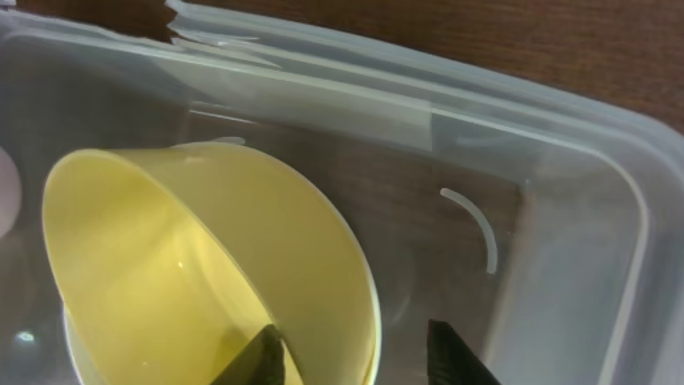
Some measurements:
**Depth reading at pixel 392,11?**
About 17.8 cm.

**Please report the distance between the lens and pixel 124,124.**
About 21.2 cm.

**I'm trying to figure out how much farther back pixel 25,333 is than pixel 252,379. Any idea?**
About 16.2 cm.

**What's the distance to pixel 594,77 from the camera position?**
About 15.9 cm.

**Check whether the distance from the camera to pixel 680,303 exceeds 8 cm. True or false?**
True.

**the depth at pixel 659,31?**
About 15.3 cm.

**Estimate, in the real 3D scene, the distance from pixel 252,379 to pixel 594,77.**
About 16.0 cm.

